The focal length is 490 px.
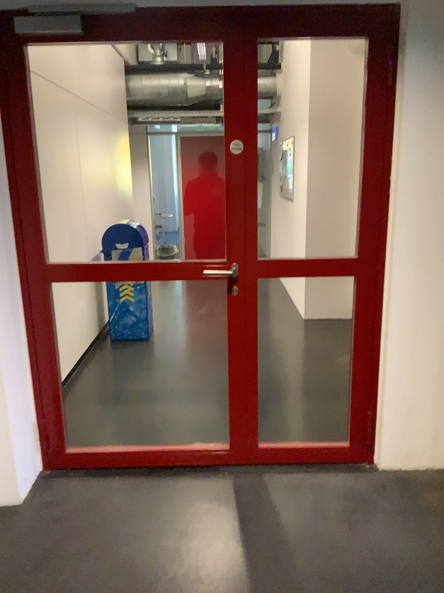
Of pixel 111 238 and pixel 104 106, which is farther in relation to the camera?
pixel 104 106

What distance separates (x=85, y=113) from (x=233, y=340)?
2.85 m

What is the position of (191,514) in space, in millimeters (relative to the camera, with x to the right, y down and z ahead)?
(-140, 987, 2225)

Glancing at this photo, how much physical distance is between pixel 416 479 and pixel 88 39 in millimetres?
2547

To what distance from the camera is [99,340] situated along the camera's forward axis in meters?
4.49

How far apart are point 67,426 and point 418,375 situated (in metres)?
2.02

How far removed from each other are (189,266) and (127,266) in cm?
30

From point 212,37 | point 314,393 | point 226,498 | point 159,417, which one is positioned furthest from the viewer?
point 314,393

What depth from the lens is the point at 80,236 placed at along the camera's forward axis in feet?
13.9

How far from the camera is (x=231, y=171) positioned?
2.23 m

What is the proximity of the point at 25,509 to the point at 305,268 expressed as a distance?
173cm

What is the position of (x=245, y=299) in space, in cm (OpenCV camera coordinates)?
(11, 2, 240)

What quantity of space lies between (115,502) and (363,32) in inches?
93.6

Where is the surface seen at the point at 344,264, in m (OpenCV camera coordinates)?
(0.60, -0.15, 2.42)

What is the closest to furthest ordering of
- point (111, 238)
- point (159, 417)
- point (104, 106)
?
1. point (159, 417)
2. point (111, 238)
3. point (104, 106)

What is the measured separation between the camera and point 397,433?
2514 mm

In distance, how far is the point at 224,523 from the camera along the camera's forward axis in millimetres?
2164

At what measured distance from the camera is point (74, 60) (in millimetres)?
3998

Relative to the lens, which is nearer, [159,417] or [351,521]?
[351,521]

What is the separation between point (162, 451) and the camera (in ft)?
8.68

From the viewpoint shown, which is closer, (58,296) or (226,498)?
(226,498)

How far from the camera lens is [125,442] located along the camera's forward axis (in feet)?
9.24

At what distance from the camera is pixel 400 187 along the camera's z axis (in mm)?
2234
